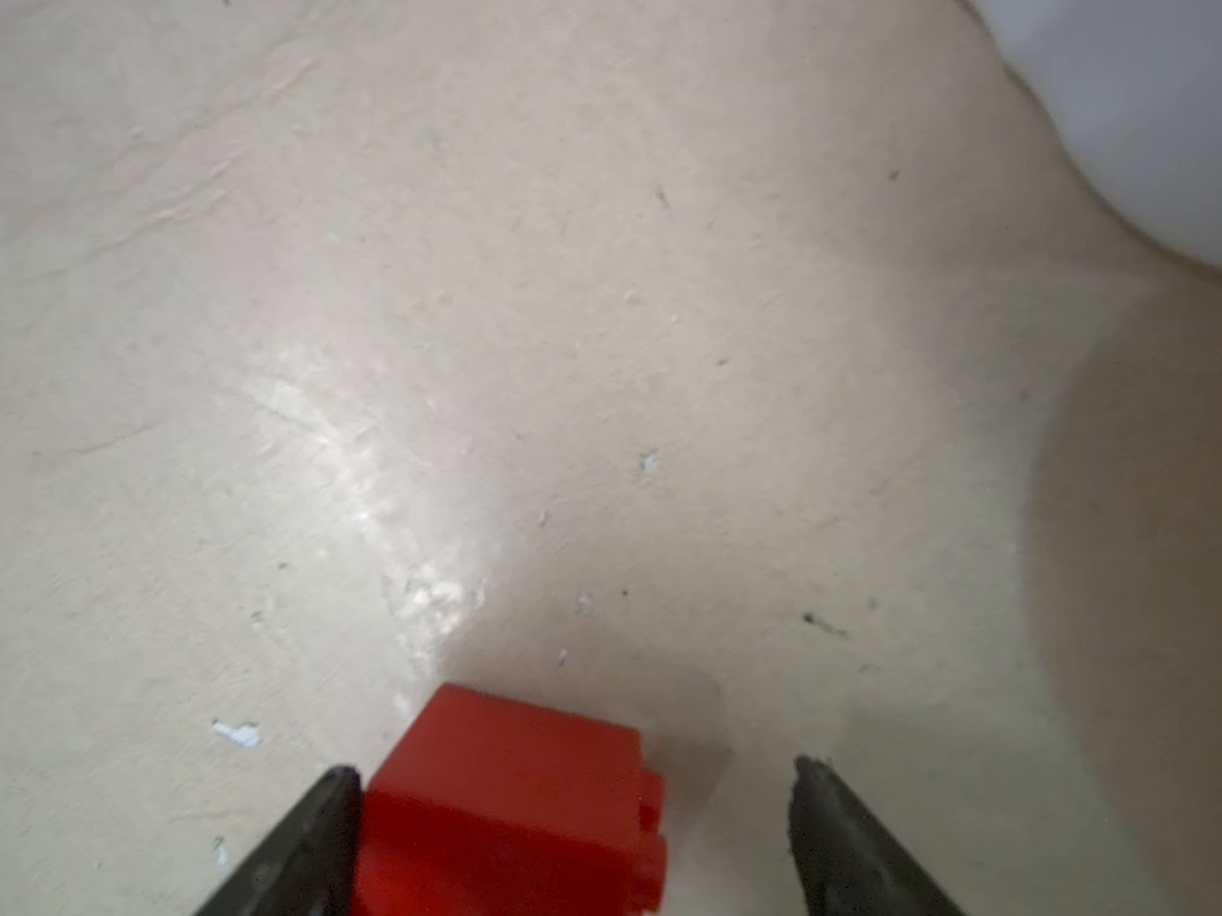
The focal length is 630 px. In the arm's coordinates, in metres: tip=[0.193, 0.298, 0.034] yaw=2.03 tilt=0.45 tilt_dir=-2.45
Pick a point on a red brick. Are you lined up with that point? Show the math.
Red brick: at (525, 830)
Spot straight below the gripper: (570, 809)
Offset right in the image ≈ -0.004 m
Offset up in the image ≈ 0.005 m (measured in the arm's xy plane; from this camera angle, the point appears below the landing spot)
Image right, in the arm's axes = (cos(yaw), sin(yaw)) = (cos(2.03), sin(2.03)) = (-0.443, 0.896)
Image up, in the arm's axes = (-sin(yaw), cos(yaw)) = (-0.896, -0.443)
Move = offset right × image right + offset up × image up = -0.004 × (-0.443, 0.896) + 0.005 × (-0.896, -0.443) = (-0.003, -0.006) m
Goal = tip + move = (0.193, 0.298) + (-0.003, -0.006) = (0.190, 0.292) m
Distance to move = √((-0.003)² + (-0.006)²) = 0.007 m
Lined up (within 0.02 m)? 0.007 < 0.02, so yes
